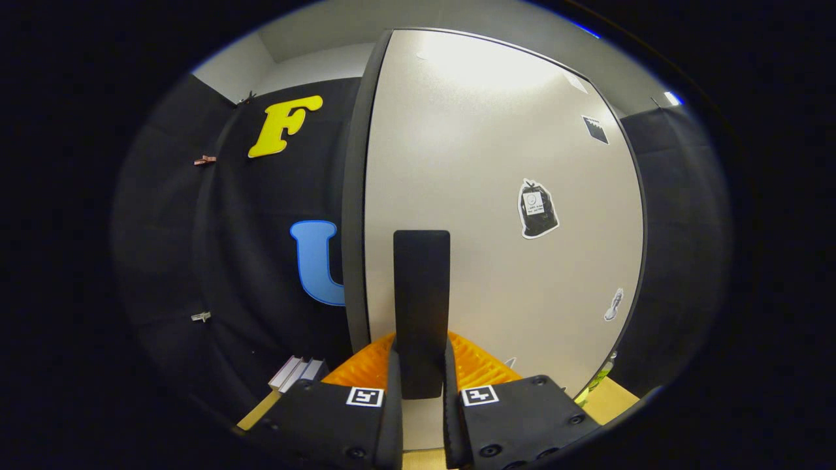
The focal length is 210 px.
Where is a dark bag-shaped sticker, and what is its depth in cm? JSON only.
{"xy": [539, 209], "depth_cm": 15.6}
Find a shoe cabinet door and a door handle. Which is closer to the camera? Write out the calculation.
Shoe cabinet door: pixel (496, 196), depth ~ 15.1 cm
Door handle: pixel (421, 307), depth ~ 11.2 cm
Comparison: 11.2 < 15.1
Answer: door handle
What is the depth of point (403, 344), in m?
0.112
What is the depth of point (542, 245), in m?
0.158
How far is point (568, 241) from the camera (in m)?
0.162
